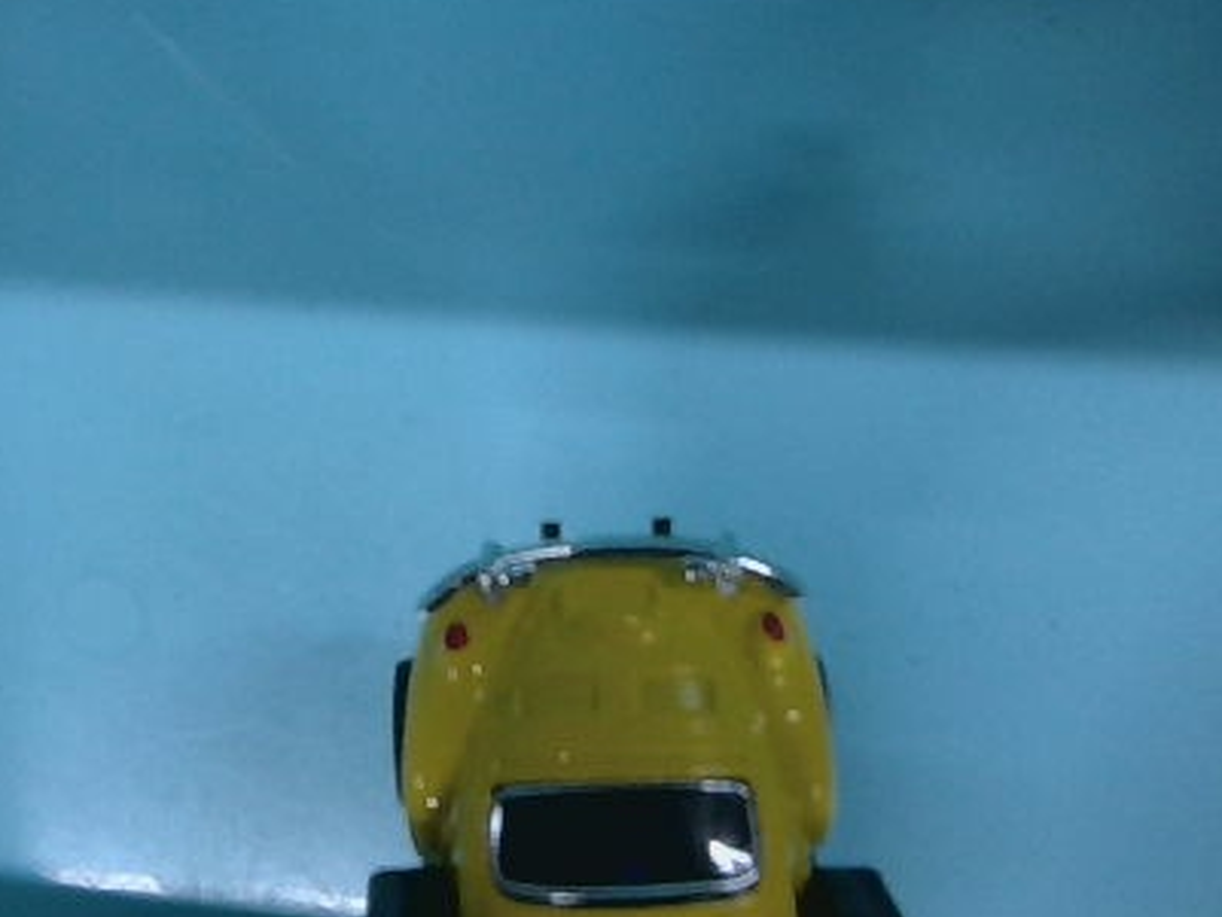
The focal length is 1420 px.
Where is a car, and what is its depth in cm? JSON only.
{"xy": [614, 744], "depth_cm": 14.0}
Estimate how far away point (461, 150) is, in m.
0.192
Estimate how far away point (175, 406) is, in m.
0.207
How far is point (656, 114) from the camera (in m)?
0.187
